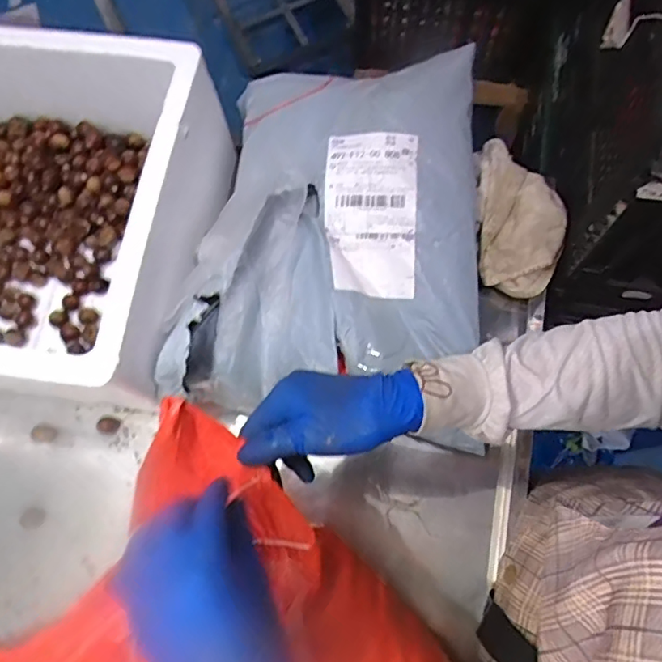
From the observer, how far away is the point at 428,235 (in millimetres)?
571

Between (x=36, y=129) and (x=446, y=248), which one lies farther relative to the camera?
(x=36, y=129)

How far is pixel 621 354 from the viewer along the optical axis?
15.22 inches

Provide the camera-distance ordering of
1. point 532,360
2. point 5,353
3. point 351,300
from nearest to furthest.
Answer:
point 532,360, point 5,353, point 351,300

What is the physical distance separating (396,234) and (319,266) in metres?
0.086

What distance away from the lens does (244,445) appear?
39.5cm

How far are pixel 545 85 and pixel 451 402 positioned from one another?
631 millimetres

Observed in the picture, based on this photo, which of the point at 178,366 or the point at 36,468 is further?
the point at 36,468

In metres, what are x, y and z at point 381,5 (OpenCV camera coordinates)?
(0.115, -0.744, 1.238)

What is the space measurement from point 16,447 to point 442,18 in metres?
1.190

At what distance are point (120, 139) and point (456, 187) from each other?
0.396 metres

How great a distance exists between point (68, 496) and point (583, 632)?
0.527 m

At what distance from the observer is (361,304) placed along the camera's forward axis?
55.6 centimetres

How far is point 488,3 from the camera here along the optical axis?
1139mm

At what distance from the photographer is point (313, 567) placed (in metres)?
0.404

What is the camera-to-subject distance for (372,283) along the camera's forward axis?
0.578m

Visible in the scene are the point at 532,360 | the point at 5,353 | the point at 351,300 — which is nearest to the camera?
the point at 532,360

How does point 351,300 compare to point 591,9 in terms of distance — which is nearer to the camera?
point 351,300

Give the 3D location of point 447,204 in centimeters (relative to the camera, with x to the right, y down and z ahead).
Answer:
(12.5, -13.6, 58.2)

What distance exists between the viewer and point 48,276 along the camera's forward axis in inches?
25.37

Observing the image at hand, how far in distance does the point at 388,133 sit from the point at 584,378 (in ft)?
1.034

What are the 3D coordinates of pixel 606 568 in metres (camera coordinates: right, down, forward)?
(0.146, 0.126, 0.288)

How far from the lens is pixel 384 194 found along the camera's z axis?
56.5 centimetres
